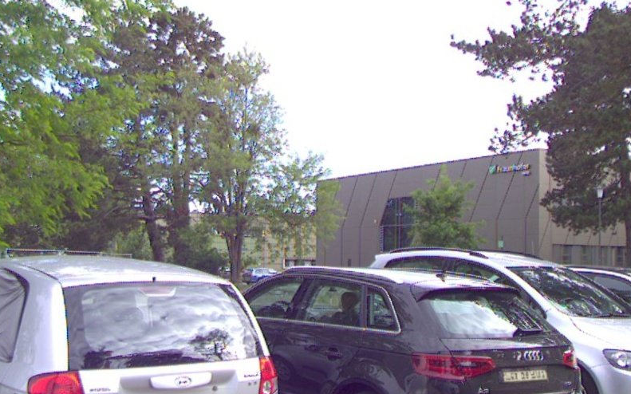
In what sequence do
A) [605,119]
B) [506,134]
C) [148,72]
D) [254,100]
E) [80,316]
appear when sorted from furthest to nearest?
[254,100] → [506,134] → [605,119] → [148,72] → [80,316]

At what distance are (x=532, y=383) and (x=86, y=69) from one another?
20.8 ft

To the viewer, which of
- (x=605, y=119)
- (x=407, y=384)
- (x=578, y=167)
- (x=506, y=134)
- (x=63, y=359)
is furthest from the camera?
(x=578, y=167)

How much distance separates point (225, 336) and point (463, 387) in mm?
1782

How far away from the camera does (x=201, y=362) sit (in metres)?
3.99

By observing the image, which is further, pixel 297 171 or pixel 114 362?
pixel 297 171

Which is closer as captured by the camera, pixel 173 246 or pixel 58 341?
pixel 58 341

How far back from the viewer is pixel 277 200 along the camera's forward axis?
46.7 meters

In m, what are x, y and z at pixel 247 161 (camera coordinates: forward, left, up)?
(47.07, 4.11, 2.01)

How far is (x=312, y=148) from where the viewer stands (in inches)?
1863

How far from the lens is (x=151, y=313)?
531cm

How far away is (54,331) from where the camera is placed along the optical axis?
363cm

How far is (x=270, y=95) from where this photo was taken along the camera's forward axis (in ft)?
151

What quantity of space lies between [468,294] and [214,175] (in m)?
42.1

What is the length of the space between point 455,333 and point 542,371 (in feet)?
2.48

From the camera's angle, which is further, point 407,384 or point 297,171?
point 297,171

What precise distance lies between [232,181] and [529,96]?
97.5 feet

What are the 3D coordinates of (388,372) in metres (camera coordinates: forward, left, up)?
(5.14, -0.47, -1.10)

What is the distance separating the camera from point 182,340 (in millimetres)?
4498

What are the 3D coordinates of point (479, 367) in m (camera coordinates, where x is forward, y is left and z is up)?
(5.35, -1.08, -1.10)

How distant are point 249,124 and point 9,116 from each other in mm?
38699

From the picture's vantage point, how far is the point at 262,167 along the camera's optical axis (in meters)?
47.4

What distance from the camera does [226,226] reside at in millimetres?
48399
